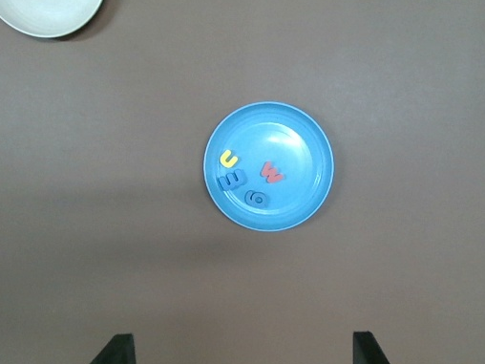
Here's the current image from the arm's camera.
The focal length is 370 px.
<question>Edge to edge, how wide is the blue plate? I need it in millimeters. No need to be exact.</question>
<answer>Probably around 200 mm.</answer>
